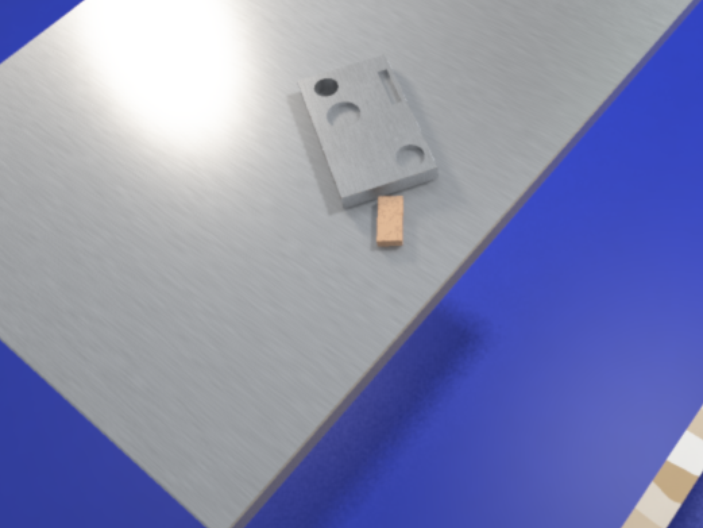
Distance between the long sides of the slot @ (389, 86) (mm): 13
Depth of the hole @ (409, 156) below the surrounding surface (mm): 7
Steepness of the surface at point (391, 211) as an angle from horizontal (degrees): 0
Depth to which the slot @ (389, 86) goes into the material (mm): 6
